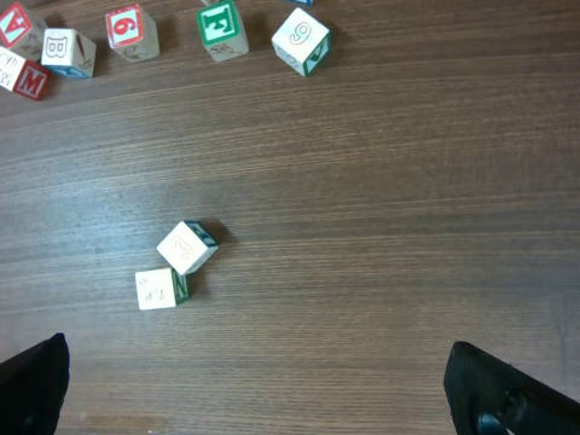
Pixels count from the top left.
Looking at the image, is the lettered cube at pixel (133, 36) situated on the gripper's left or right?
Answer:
left
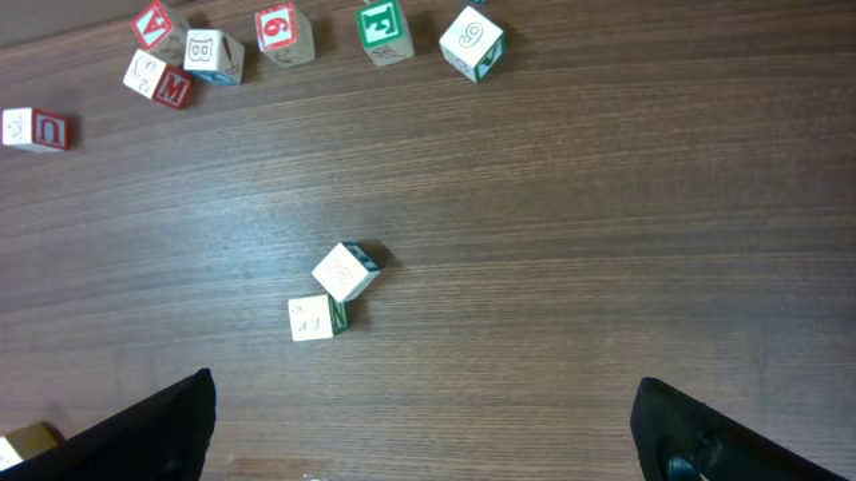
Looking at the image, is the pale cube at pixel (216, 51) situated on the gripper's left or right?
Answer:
left
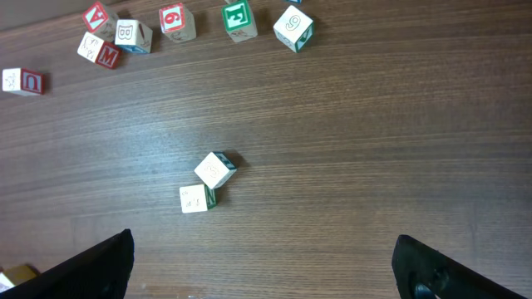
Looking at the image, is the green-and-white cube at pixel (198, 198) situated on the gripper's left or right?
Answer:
left
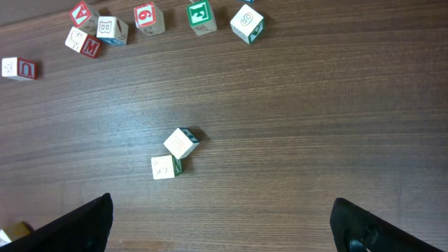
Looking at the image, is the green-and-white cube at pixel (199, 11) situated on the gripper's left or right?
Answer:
left
